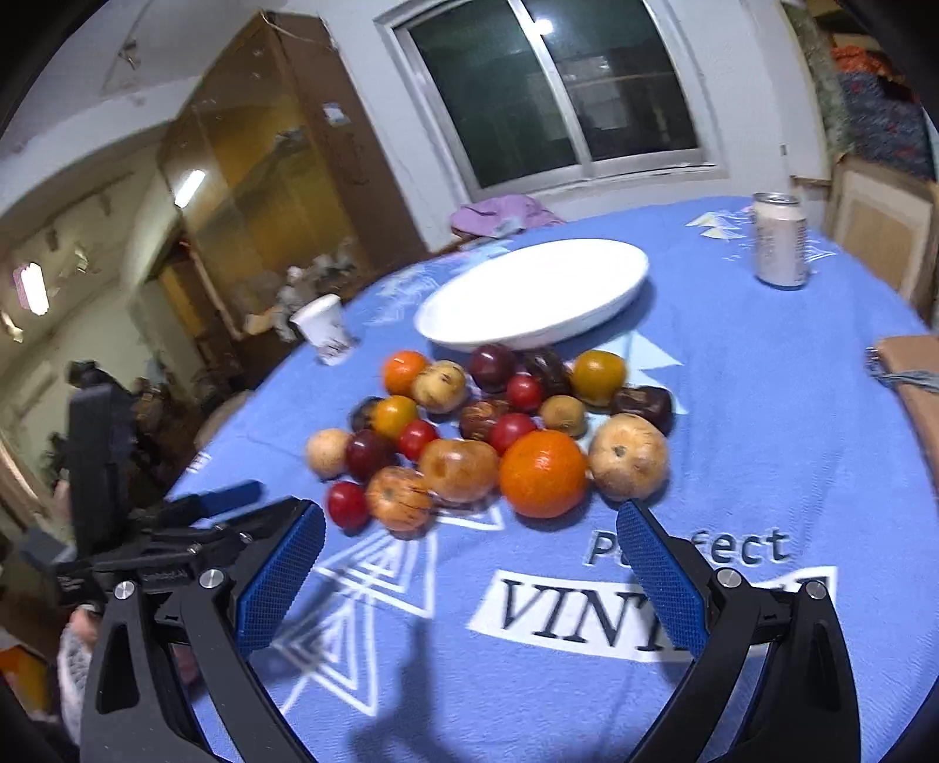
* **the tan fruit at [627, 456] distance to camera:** 15.8 centimeters
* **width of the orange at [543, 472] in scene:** 4.2 centimeters
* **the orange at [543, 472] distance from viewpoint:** 16.2 centimeters
